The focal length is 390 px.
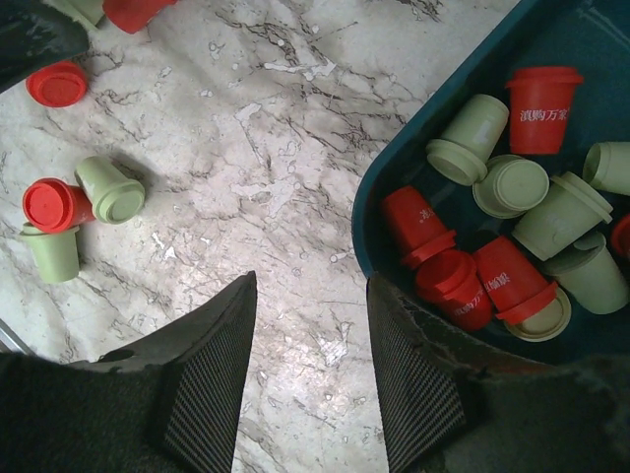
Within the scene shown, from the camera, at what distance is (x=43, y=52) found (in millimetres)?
186

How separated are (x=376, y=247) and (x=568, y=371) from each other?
0.17 m

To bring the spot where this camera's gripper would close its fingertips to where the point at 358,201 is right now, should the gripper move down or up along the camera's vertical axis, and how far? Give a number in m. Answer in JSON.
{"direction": "up", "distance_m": 0.036}

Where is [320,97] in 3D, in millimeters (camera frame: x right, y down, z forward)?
(2, -91, 249)

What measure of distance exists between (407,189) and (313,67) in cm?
10.2

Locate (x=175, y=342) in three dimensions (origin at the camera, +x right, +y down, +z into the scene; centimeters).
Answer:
(-3.0, 2.2, 8.2)

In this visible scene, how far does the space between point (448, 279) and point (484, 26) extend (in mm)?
152

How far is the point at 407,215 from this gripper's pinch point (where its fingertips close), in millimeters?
94

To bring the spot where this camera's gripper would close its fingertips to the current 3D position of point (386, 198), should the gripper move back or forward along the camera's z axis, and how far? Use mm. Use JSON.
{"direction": "forward", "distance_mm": 75}

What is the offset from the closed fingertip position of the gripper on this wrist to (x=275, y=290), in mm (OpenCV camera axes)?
(-24, 18, 120)

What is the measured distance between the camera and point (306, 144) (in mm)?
254

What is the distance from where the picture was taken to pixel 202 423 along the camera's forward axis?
7.9 centimetres

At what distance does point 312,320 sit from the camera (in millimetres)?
267

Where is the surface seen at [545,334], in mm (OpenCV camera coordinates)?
(125, 52, 209)

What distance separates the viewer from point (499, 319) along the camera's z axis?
0.23 meters

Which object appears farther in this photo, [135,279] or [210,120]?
[135,279]

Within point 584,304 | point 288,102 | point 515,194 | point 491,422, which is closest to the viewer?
point 491,422

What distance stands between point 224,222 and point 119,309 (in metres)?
0.11

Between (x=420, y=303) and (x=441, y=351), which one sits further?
(x=420, y=303)

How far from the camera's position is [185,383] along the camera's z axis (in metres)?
0.07

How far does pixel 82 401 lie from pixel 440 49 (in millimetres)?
253

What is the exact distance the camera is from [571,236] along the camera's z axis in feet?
0.66

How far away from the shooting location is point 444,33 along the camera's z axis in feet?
0.76

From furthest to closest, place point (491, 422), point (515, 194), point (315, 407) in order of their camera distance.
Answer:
point (315, 407), point (515, 194), point (491, 422)

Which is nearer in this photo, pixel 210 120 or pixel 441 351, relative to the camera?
pixel 441 351

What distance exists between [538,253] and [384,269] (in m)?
0.09

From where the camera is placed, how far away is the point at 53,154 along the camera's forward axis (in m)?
0.29
